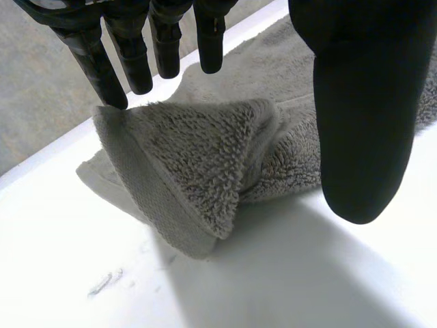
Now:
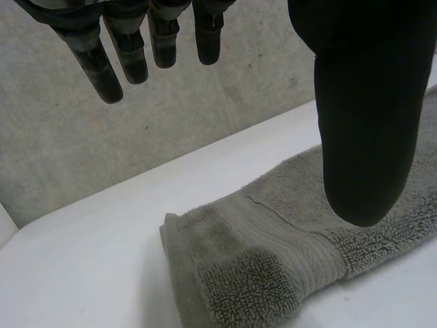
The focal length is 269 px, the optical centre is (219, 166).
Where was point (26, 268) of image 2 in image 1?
[7, 211]
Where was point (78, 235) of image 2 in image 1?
[50, 175]
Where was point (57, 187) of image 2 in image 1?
[16, 138]
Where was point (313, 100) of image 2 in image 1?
[264, 7]
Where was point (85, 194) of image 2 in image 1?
[48, 140]
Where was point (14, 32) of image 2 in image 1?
out of view
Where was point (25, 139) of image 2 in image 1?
out of view
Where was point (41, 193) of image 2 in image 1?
[2, 147]
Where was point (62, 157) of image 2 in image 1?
[11, 106]
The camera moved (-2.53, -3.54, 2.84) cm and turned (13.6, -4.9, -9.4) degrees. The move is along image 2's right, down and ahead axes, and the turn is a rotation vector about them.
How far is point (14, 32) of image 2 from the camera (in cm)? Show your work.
In image 1: out of view, so can't triangulate
Estimated depth ~ 54.0 cm
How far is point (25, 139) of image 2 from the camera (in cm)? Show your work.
In image 1: out of view, so can't triangulate
Estimated depth ~ 58.5 cm
